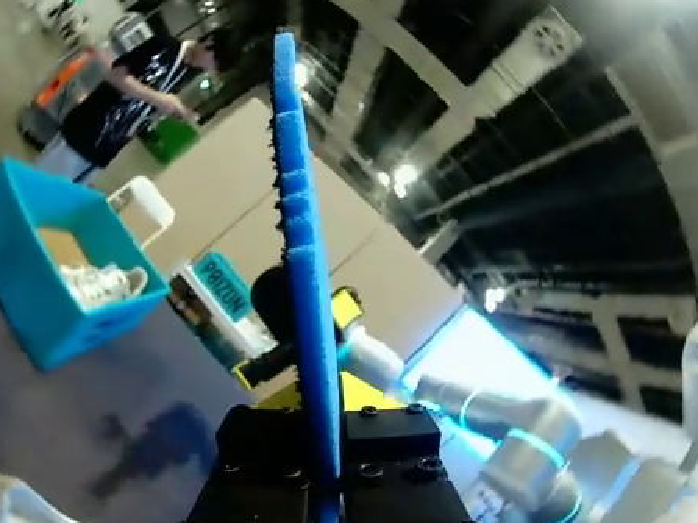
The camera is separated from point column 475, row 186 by 5.83m.
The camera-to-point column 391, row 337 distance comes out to 2.24m.
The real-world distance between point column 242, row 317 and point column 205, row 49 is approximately 1.40m.
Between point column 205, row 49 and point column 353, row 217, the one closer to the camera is point column 205, row 49.
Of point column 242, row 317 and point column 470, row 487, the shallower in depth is point column 242, row 317.
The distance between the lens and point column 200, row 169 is 2.42m.
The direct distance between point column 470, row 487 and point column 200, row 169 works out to 3.56m.
